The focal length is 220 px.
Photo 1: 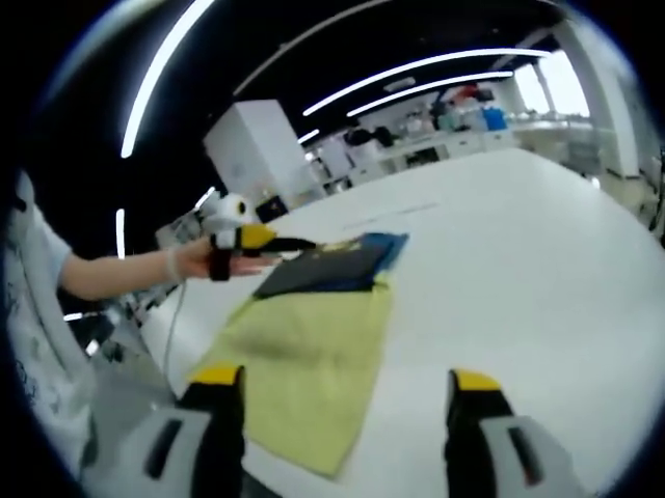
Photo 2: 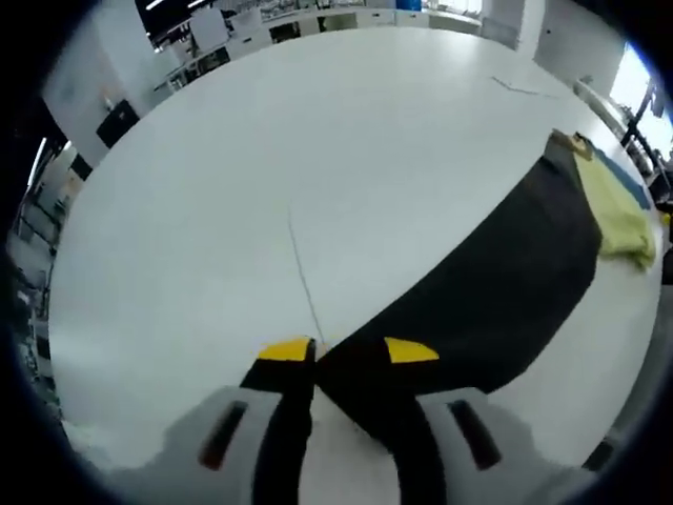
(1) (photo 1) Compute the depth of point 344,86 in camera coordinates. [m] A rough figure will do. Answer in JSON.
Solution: {"result_m": 3.66}
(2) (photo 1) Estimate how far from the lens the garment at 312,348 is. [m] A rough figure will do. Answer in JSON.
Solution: {"result_m": 0.26}
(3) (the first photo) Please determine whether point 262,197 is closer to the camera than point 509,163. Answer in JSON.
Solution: {"result": false}
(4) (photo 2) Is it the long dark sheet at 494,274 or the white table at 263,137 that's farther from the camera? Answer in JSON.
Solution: {"result": "white table"}
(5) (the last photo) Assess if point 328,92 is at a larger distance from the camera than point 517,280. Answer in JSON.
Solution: {"result": true}
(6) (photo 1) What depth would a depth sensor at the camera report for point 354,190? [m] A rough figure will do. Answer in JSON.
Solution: {"result_m": 1.11}
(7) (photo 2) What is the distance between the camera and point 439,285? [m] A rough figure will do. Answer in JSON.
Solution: {"result_m": 0.14}
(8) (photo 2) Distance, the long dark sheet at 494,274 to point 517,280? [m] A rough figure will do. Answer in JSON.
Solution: {"result_m": 0.02}
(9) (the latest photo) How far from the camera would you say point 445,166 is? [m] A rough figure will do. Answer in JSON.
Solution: {"result_m": 0.18}
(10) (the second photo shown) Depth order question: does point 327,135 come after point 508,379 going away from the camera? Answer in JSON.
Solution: {"result": true}
